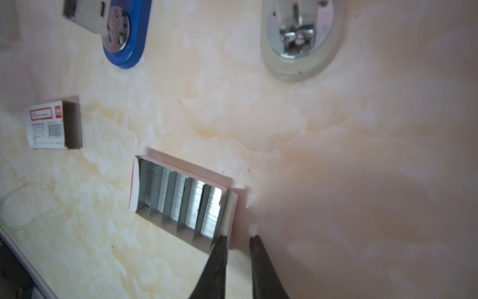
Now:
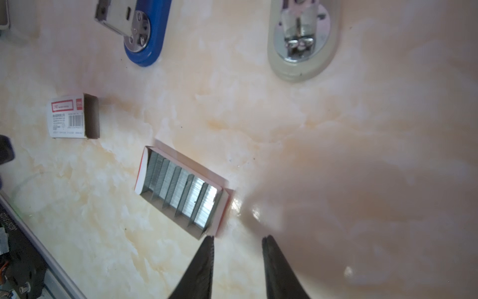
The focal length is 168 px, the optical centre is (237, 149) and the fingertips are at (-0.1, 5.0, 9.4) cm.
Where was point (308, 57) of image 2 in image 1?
[308, 52]
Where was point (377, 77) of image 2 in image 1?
[389, 74]
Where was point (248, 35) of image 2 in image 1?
[238, 29]
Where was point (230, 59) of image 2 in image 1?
[219, 58]
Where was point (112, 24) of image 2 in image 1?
[82, 21]
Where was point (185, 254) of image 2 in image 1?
[176, 275]
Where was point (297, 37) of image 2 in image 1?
[295, 28]
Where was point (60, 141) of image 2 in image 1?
[42, 151]
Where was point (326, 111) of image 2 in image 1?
[330, 114]
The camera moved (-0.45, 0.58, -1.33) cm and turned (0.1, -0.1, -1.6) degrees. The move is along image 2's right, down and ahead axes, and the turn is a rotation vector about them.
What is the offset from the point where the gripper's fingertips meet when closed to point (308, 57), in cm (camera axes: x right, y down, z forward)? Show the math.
In image 1: (308, 52)
Lens distortion: small
Without the rotation = (308, 52) rotated by (-0.1, 0.1, 1.6) degrees = (311, 54)
Parallax in x = 311 - 308 = 3 px, too small to triangulate
Depth ≈ 8.9 cm
Right of the camera ≈ 3.7 cm
Down from the camera ≈ -4.6 cm
From the fingertips = (right, down, depth) - fingertips = (3.7, -4.6, 8.9) - (-0.1, 5.0, 9.4) = (3.8, -9.6, -0.5) cm
Between the fingers? no
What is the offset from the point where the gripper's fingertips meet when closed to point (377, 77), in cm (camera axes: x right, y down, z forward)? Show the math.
In image 1: (389, 74)
Lens distortion: small
Without the rotation = (389, 74) rotated by (-0.1, 0.1, 1.6) degrees = (391, 79)
Parallax in x = 391 - 377 = 14 px
Pixels from centre = 391 - 237 = 154 px
Depth = (focal length · move right - pixels from centre · move ahead) / parallax = (168 · (-0.45) - 154 · (-1.33)) / 14 = (-75.6 - (-204.82)) / 14 = 129.22 / 14 = 9.2 cm
Right of the camera ≈ 7.7 cm
Down from the camera ≈ -3.7 cm
From the fingertips = (right, down, depth) - fingertips = (7.7, -3.7, 9.2) - (-0.1, 5.0, 9.4) = (7.8, -8.7, -0.2) cm
Between the fingers? no
